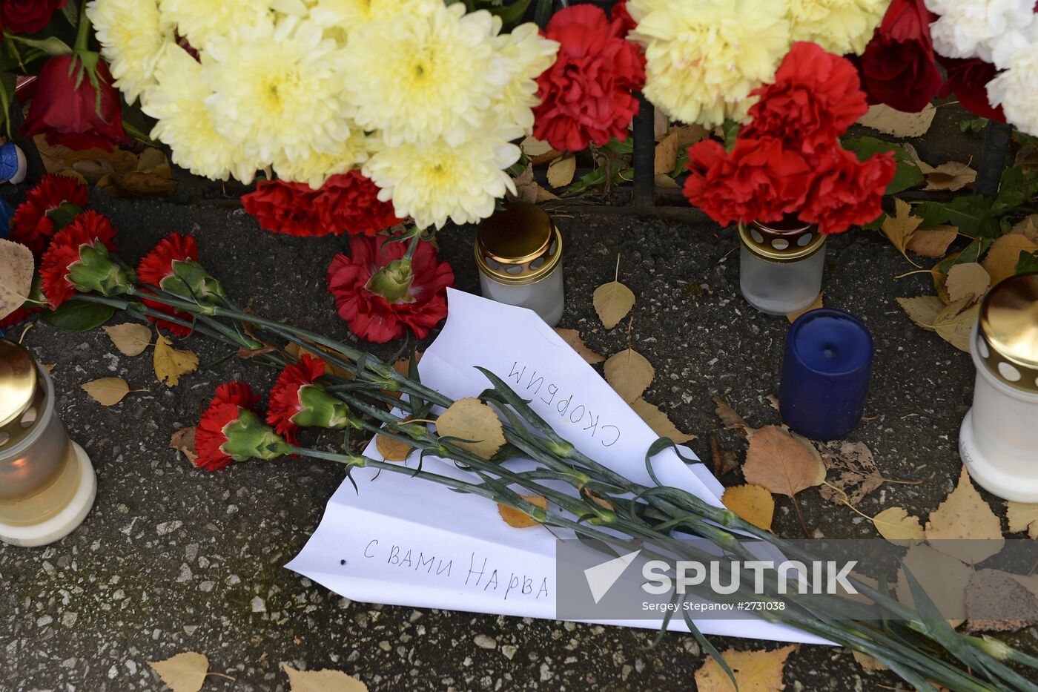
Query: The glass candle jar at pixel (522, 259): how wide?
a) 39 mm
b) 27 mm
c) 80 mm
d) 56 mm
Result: d
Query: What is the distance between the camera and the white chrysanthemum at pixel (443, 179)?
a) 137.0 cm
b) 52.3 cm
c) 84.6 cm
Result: c
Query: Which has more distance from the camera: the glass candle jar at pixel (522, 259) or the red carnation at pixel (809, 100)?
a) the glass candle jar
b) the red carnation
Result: a
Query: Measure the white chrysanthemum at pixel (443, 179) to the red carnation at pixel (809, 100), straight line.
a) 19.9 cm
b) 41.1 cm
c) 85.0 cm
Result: a
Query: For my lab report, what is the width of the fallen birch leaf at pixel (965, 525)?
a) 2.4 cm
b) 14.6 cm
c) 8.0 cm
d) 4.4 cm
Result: d
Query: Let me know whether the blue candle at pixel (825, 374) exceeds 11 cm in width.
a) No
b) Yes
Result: a
